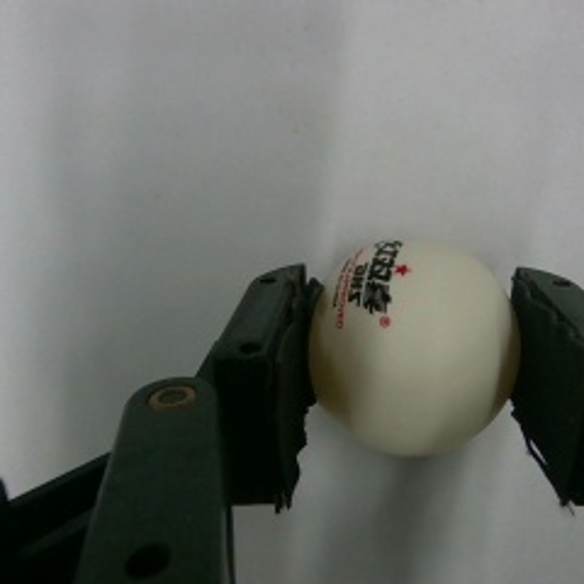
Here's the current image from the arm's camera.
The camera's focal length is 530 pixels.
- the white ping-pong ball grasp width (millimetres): 32
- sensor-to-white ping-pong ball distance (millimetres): 71
